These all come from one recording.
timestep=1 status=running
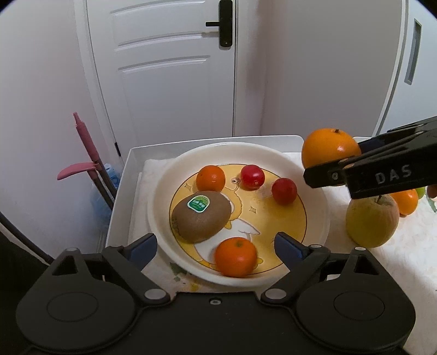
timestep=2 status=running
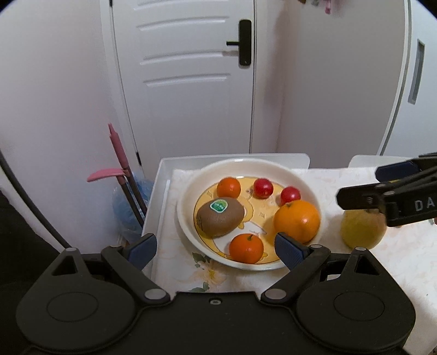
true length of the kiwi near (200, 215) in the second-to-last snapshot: 6.5 centimetres
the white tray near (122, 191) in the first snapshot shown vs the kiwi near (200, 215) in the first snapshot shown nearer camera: The kiwi
